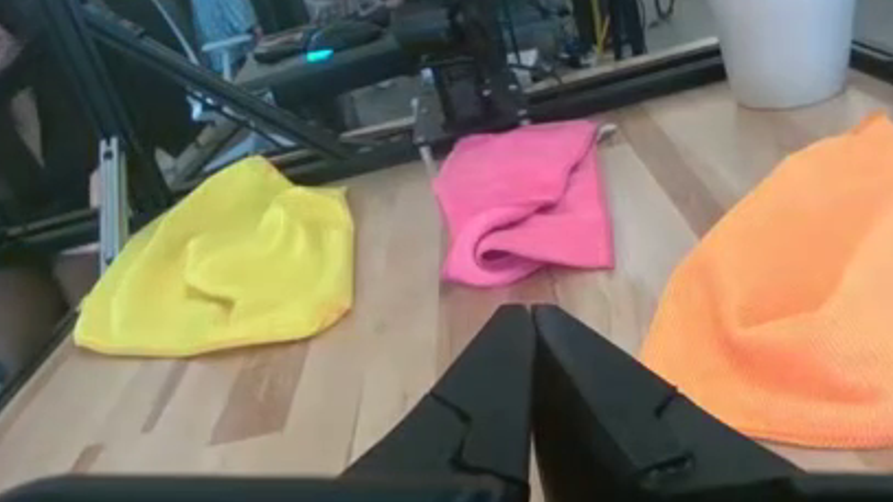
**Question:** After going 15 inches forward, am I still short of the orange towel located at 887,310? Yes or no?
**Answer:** no

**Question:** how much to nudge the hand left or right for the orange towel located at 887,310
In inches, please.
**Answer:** right: 6.7 inches

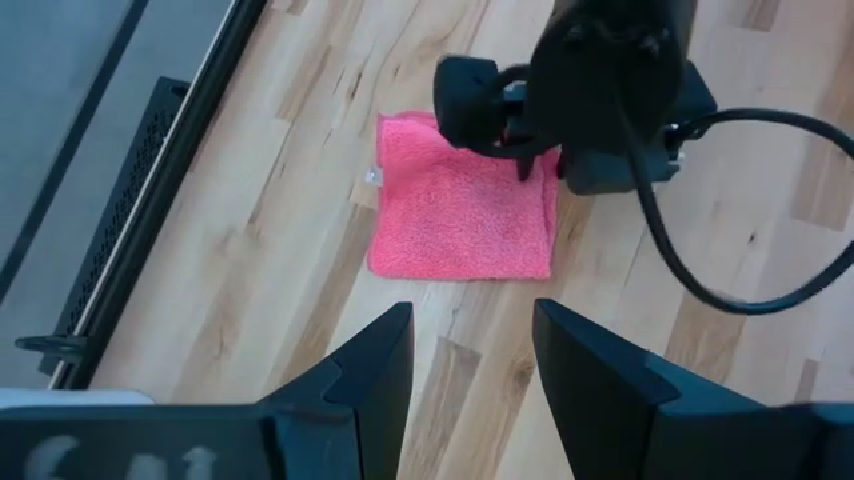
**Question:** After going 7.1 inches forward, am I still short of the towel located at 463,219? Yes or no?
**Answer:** yes

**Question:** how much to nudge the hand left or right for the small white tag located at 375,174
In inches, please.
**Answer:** left: 2.5 inches

